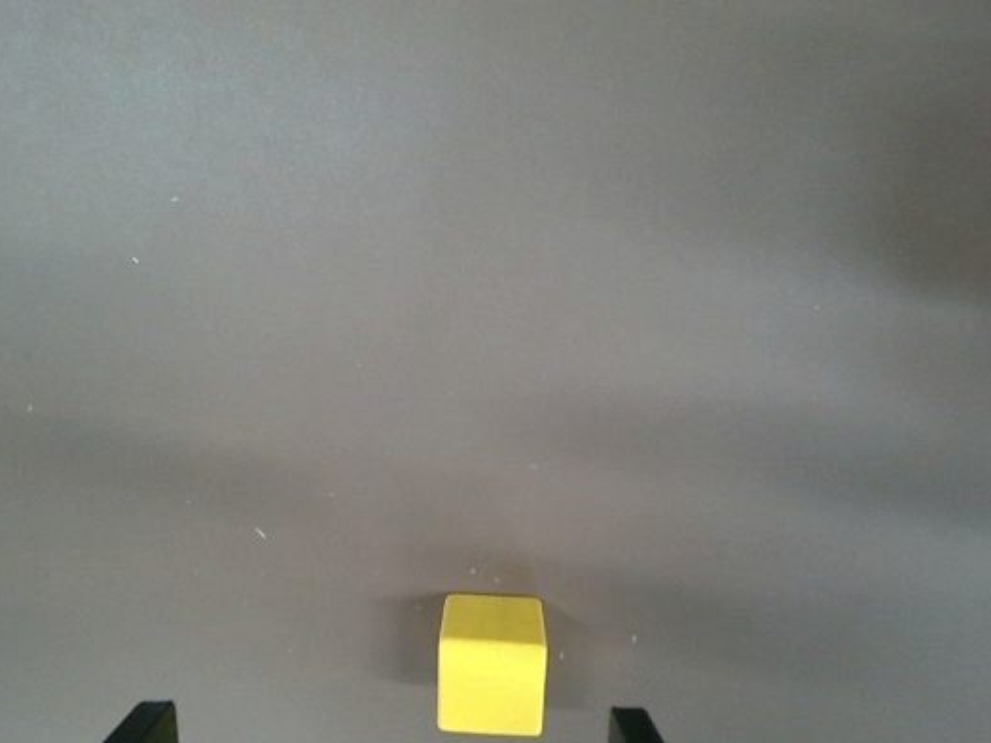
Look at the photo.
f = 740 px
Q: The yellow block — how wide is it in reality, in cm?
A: Somewhere near 4.8 centimetres.
